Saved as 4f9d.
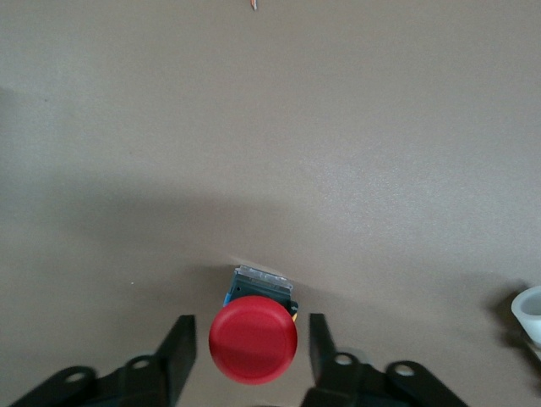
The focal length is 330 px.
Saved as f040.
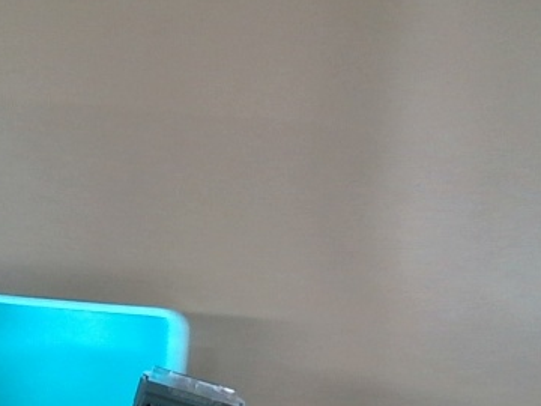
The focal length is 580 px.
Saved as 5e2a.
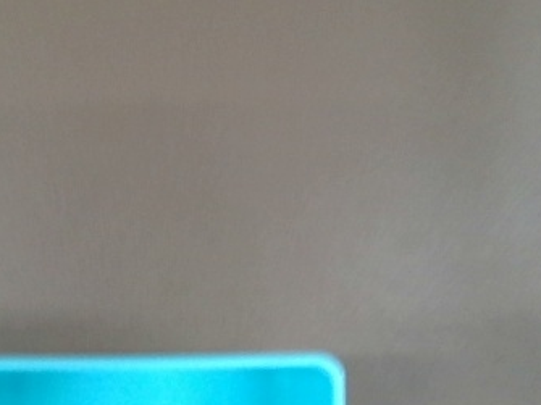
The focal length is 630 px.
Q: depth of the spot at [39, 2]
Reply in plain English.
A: The camera is 0.264 meters from the spot at [39, 2].
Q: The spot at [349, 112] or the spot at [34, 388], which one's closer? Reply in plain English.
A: The spot at [34, 388] is closer.
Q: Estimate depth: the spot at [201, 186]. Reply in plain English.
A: Roughly 0.260 meters from the viewpoint.
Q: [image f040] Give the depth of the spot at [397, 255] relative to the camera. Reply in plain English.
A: 0.308 meters or so.
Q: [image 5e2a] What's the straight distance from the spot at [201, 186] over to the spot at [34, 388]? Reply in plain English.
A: approx 0.107 meters
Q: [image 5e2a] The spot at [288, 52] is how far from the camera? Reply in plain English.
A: 0.274 meters or so.
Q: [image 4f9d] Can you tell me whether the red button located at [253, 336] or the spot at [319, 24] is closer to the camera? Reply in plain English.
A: The red button located at [253, 336] is closer to the camera.
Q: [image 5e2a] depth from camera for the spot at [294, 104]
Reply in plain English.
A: 0.271 meters, roughly.
